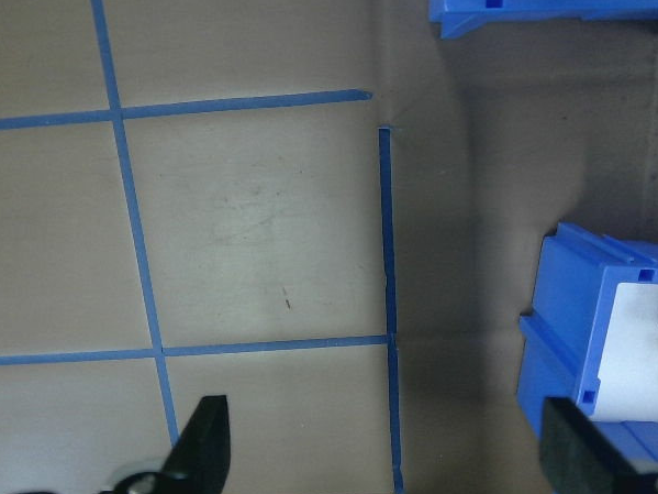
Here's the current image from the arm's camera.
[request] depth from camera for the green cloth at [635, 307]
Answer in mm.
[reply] no green cloth visible
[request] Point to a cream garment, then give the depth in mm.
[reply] not found
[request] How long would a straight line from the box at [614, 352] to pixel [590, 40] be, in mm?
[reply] 284
